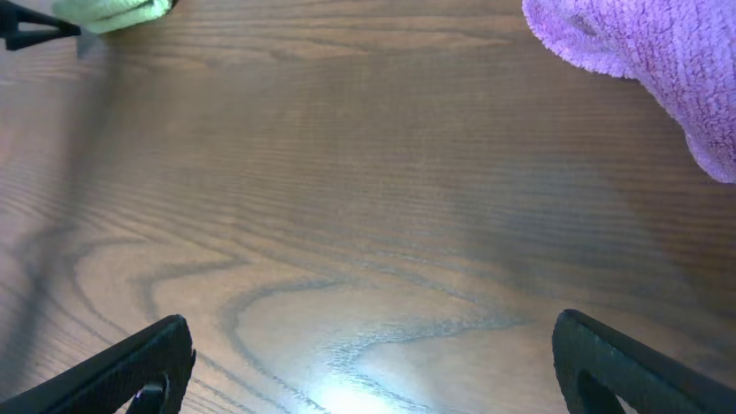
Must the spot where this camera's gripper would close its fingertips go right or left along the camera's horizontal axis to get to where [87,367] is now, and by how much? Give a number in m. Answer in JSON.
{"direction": "left", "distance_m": 0.050}

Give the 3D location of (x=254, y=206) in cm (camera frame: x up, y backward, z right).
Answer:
(-0.1, -28.9, -8.5)

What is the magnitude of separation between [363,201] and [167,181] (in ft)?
0.646

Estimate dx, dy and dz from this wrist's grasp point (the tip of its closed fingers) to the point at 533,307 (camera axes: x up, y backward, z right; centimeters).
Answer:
(-1.9, -10.2, 8.9)

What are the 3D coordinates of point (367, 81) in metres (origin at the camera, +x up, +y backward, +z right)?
(0.095, -0.286, 0.002)

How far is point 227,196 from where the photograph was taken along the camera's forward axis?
0.303 meters

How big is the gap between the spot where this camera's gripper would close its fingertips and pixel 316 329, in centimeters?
15.3

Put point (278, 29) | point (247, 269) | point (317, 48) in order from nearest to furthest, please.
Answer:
point (247, 269), point (317, 48), point (278, 29)

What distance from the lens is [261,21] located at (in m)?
0.358

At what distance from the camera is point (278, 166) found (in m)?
0.293

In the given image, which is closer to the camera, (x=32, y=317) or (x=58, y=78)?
(x=32, y=317)

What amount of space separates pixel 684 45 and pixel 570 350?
139 mm

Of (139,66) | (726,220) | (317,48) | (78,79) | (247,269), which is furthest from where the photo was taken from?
(78,79)

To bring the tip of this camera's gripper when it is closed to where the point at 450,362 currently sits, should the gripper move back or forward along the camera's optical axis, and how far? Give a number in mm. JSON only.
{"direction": "forward", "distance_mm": 108}

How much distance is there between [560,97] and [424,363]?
6.99 inches

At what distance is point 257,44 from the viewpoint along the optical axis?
0.349 m

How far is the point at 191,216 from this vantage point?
31.1cm

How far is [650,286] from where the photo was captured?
18.0cm

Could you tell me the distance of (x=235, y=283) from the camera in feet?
0.895

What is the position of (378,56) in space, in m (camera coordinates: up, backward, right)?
(0.116, -0.289, 0.011)

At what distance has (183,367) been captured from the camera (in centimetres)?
9.3

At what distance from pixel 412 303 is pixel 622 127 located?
155 mm

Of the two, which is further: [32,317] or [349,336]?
[32,317]

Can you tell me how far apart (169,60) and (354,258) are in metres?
0.317

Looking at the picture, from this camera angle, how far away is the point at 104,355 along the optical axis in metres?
0.071

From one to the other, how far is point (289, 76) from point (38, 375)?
0.337 m

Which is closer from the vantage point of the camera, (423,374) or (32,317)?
(423,374)
